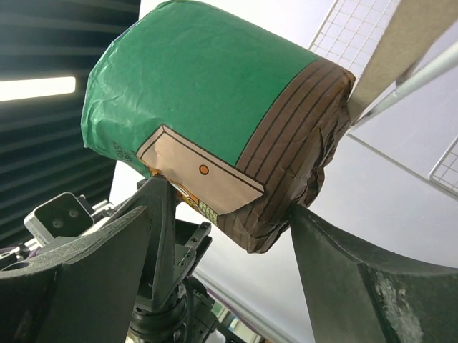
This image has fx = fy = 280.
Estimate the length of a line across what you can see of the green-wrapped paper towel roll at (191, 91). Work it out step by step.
Physical size ~ 13.0 cm
Endpoints: (114, 41), (323, 177)
Size in the image = sqrt((323 - 114)**2 + (177 - 41)**2) = 249 px
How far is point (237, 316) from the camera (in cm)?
81.7
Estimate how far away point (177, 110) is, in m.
0.13
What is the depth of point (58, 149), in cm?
223.3
